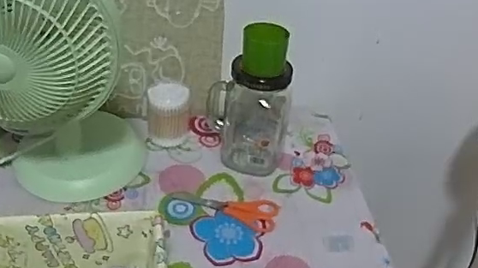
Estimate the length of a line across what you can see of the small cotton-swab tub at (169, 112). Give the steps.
Actual size ≈ 8.8 cm
Opposite edges: (167, 82), (167, 147)
Apparent size = 147 − 82 = 65 px
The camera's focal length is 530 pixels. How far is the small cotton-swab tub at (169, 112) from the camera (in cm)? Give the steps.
Distance = focal length × actual size / apparent size = 530 × 8.8 / 65 = 71.8 cm
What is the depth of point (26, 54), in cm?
44.7
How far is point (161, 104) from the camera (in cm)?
67.0
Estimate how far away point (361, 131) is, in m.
0.82
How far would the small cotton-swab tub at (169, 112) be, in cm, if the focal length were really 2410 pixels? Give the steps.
Distance = focal length × actual size / apparent size = 2410 × 8.8 / 65 = 326.3 cm
